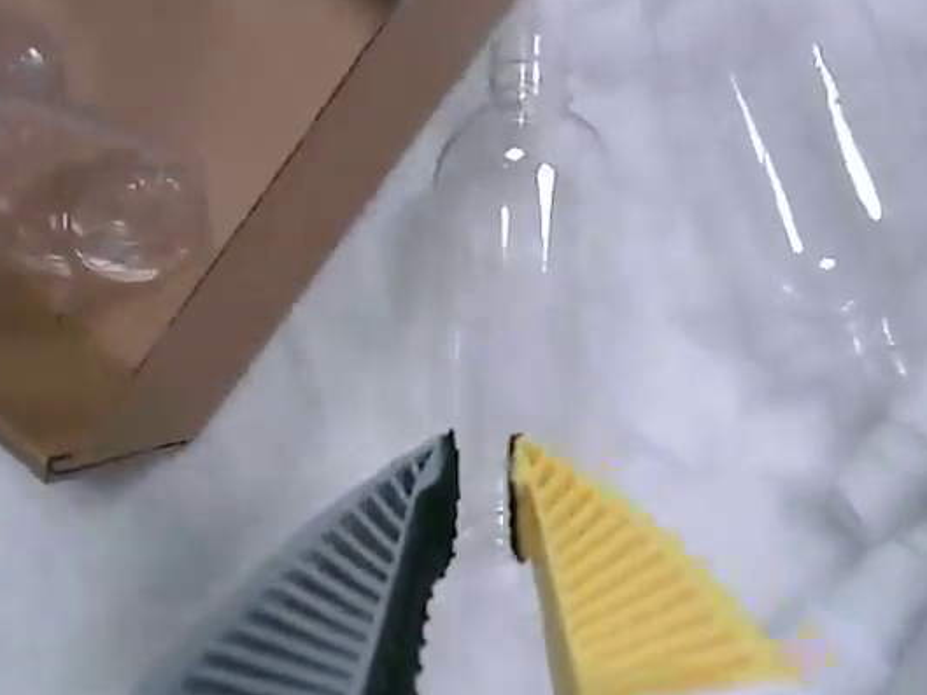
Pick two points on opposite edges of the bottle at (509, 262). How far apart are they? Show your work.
True size ≈ 13.7 cm
Opposite edges: (475, 546), (539, 22)
Size in pixels = √((539 − 475)² + (546 − 22)²) = 528 px
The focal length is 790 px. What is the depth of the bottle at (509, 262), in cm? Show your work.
Distance from the camera = focal length × true size ÷ size in pixels = 790 × 13.7 ÷ 528 = 20.5 cm
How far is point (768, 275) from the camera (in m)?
0.197
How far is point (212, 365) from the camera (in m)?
0.194
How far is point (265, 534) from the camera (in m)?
0.210
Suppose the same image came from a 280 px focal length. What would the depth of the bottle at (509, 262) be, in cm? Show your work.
Distance from the camera = focal length × true size ÷ size in pixels = 280 × 13.7 ÷ 528 = 7.3 cm
